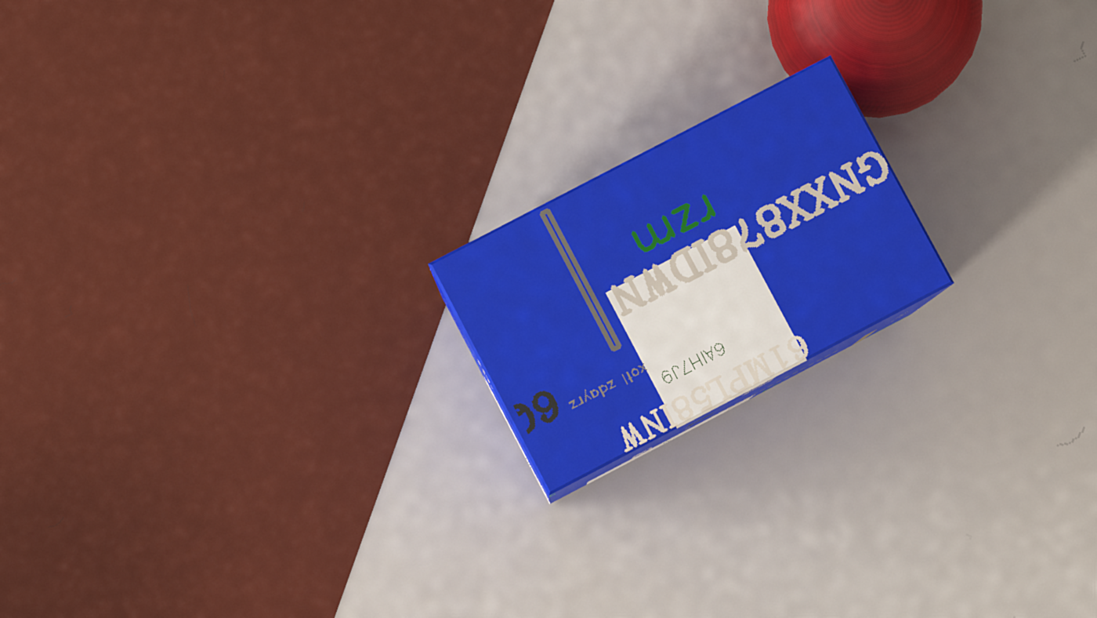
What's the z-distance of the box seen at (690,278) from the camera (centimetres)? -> 67.2 centimeters.
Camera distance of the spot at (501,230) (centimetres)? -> 67.4 centimeters.
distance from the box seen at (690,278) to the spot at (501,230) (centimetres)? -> 5.2 centimeters.
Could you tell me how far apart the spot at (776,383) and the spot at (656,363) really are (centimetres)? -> 7.7 centimeters.
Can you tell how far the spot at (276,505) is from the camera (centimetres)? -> 75.2 centimeters.
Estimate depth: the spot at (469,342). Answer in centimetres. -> 67.1 centimeters.
